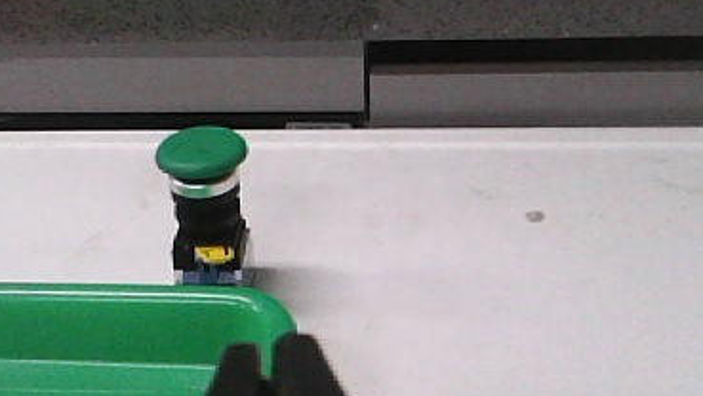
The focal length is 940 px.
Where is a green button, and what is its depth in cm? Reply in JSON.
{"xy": [200, 153], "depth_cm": 38.3}
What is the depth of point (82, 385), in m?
0.38
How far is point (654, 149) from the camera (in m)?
0.51
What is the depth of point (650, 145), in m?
0.52
